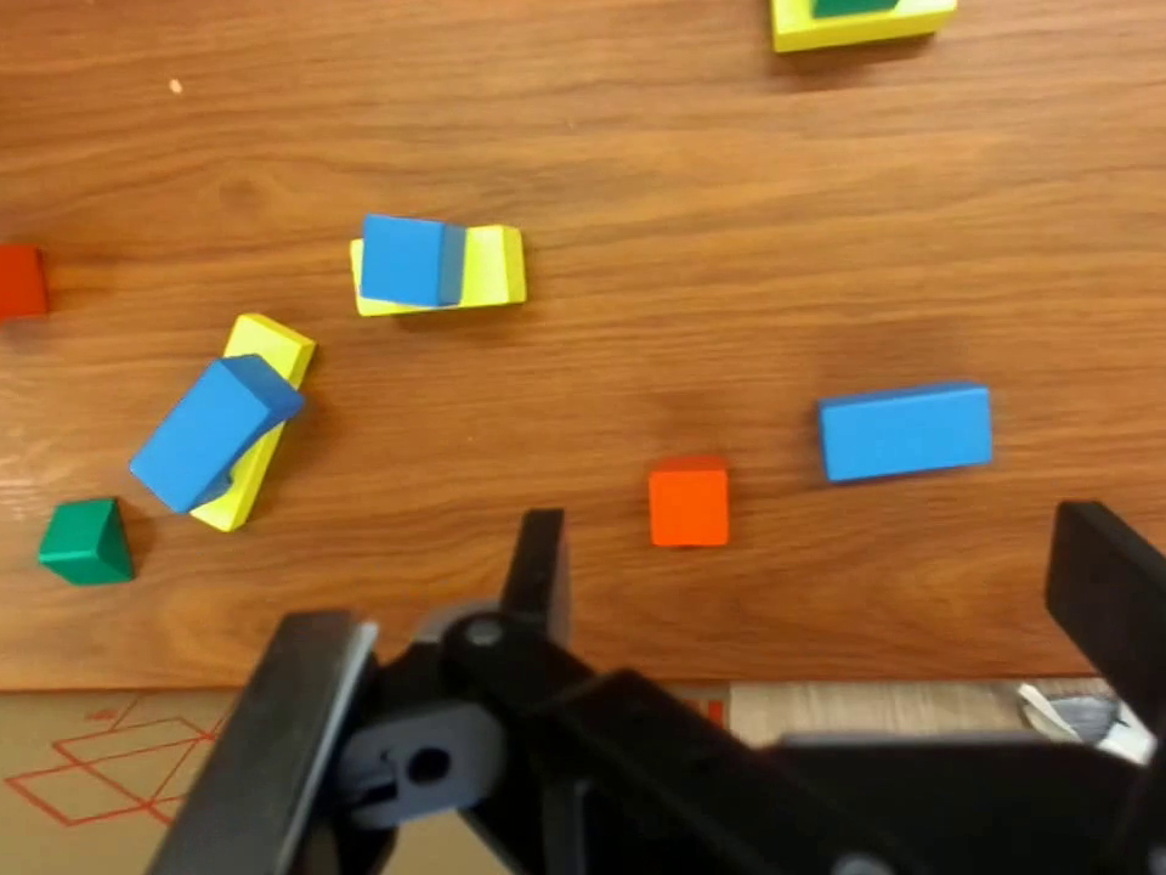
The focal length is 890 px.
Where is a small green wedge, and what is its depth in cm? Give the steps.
Location: (85, 542)
Edges: (79, 501), (87, 585)
Size in pixels = sqrt((87 - 79)^2 + (585 - 501)^2) = 84 px
Physical size: about 3.7 cm
Distance from the camera = focal length * physical size / size in pixels = 890 * 3.7 / 84 = 39.2 cm
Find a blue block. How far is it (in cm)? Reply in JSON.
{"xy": [408, 260], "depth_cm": 30.8}
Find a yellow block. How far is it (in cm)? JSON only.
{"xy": [494, 267], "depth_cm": 33.1}
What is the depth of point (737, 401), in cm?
36.1
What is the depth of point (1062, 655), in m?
0.369
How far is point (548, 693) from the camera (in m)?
0.105
